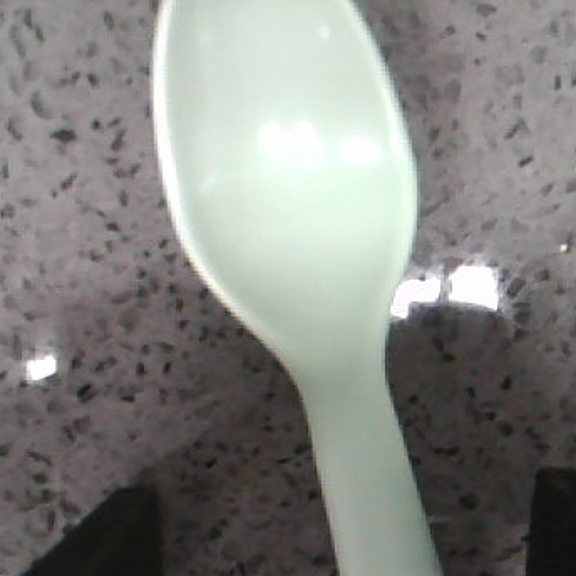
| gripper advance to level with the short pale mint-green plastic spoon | 1.2 centimetres. |
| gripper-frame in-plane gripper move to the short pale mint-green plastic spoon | Left 0.7 centimetres, up 5.2 centimetres. |
